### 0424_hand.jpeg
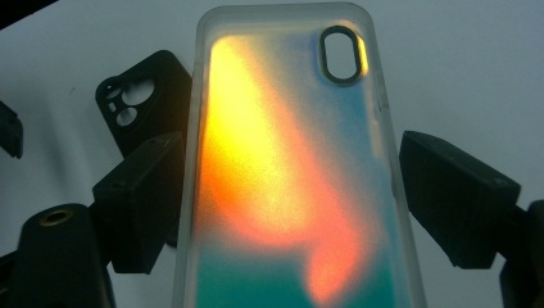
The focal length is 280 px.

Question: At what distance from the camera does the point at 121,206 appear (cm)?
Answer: 6.4 cm.

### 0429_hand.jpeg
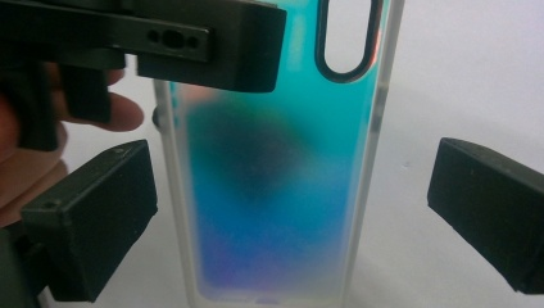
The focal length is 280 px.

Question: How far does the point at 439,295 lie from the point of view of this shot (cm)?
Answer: 14.6 cm.

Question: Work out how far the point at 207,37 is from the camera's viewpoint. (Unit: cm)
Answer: 7.1 cm.

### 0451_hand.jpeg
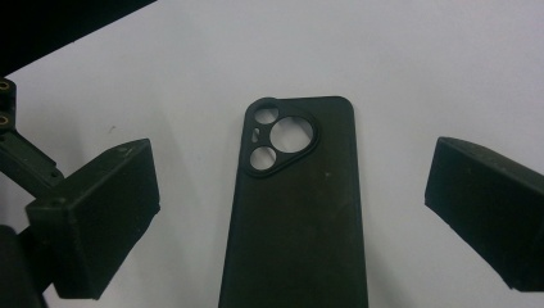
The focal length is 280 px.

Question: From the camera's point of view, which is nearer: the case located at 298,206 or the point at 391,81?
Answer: The case located at 298,206.

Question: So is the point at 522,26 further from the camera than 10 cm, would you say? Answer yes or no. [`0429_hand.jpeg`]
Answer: Yes.

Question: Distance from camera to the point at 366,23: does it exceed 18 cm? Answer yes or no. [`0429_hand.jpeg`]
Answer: Yes.

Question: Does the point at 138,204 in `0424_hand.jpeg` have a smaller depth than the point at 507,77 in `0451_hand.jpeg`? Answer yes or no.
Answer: Yes.

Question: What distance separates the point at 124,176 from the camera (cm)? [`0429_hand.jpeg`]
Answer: 7.2 cm.

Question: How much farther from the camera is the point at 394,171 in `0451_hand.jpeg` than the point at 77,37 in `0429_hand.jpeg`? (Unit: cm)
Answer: 10.7 cm.

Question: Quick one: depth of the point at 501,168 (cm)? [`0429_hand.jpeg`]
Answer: 6.8 cm.

